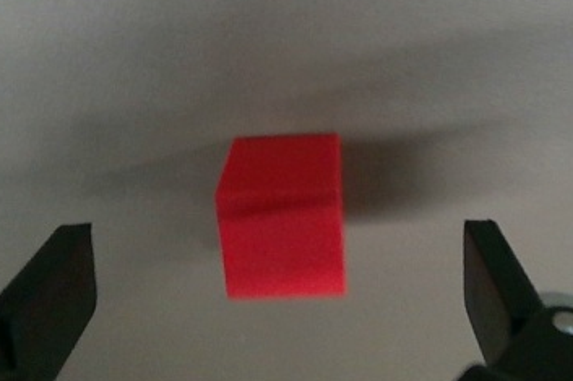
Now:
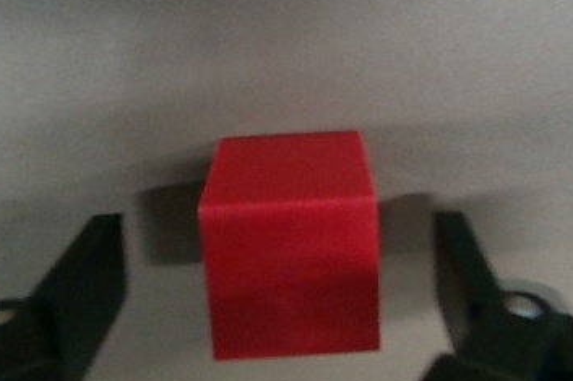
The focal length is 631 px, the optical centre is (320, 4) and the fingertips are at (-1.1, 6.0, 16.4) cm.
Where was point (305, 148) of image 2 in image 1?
[298, 144]
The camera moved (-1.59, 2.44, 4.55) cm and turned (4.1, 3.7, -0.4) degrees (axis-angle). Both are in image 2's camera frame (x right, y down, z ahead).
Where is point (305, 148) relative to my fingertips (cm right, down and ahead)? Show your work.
Match in image 1: (298, 144)
Lens distortion: small
Without the rotation = (298, 144) rotated by (-4.1, -3.7, 0.4) degrees = (255, 193)
Shift in x = 255 - 305 = -50 px
Pixels from centre = 255 - 320 = -65 px
Depth = (focal length * move right - pixels from centre * move ahead) / shift = (631 * (-1.59) - (-65) * 4.55) / (-50) = (-1003.29 - (-295.75)) / (-50) = -707.54 / (-50) = 14.2 cm
Right of the camera = (x - centre x) * depth / focal length = (305 - 320) * 14.2 / 631 = -0.3 cm
Down from the camera = (y - centre y) * depth / focal length = (148 - 4) * 14.2 / 631 = 3.2 cm
Offset = (right, down, depth) - fingertips = (-0.3, 3.2, 14.2) - (-1.1, 6.0, 16.4) = (0.8, -2.8, -2.2) cm
Between the fingers? no
